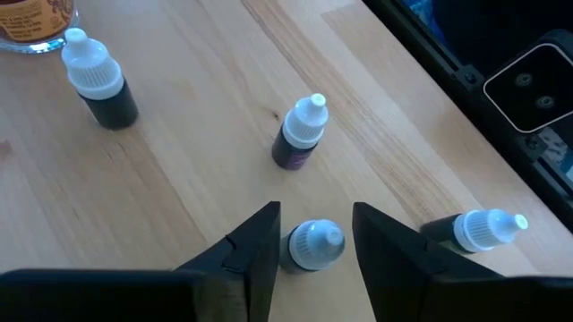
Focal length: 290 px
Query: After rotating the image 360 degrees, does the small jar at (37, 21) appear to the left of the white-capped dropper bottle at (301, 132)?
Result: yes
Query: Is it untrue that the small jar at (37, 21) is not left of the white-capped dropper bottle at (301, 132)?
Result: yes
